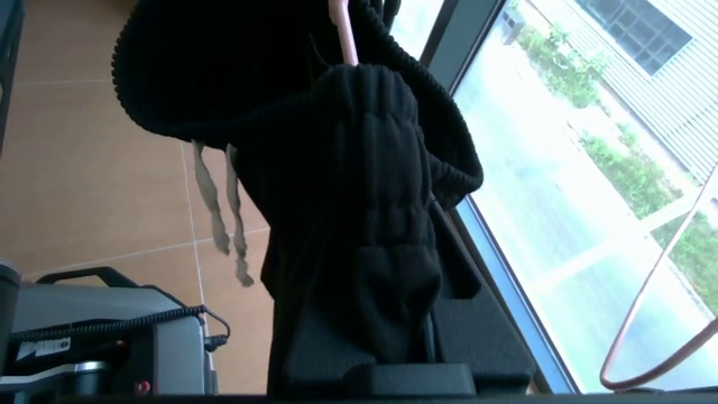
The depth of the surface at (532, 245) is 1.221 metres.
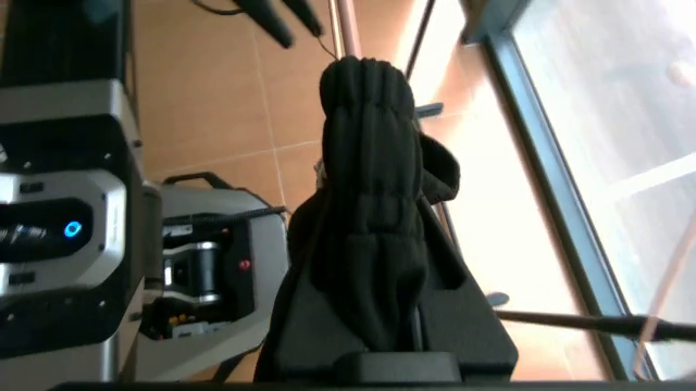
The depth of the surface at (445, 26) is 1.502 metres.
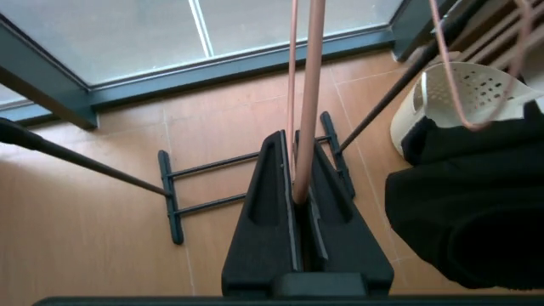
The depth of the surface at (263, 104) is 1.292 metres.
